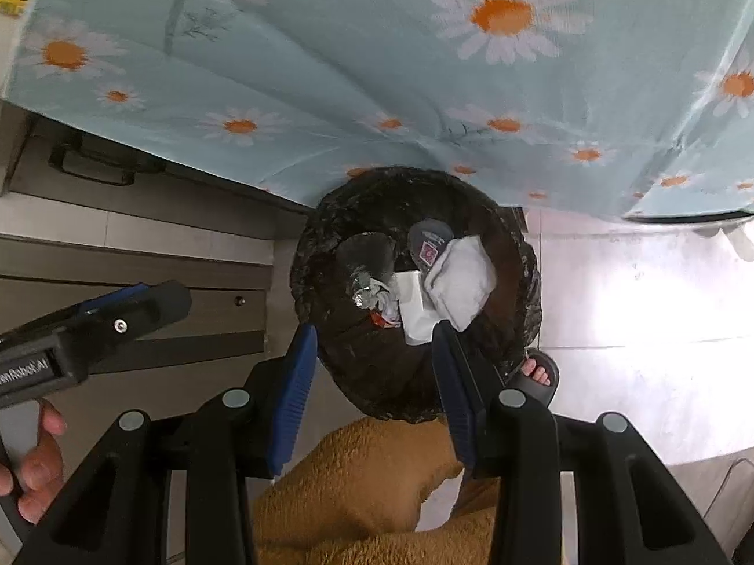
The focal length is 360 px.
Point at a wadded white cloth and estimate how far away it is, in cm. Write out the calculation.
Pixel: (460, 282)
Opposite edges: (438, 313), (484, 249)
Apparent size = √((484 - 438)² + (313 - 249)²) = 79 px
Real size ≈ 8.5 cm
Distance = focal length · real size / apparent size = 360 · 8.5 / 79 = 38.7 cm
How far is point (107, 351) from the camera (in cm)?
10.5
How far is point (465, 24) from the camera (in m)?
0.113
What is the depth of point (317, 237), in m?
0.384
